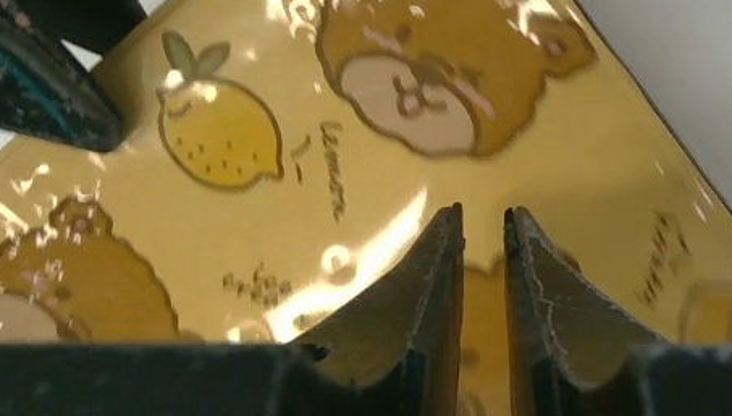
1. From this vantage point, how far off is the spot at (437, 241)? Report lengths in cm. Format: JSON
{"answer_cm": 12.1}
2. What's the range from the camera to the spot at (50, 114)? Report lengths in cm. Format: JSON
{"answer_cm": 16.9}
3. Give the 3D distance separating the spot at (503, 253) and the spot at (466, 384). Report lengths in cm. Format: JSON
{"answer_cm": 3.7}
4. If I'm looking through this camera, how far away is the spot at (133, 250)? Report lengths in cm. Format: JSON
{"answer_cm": 19.3}
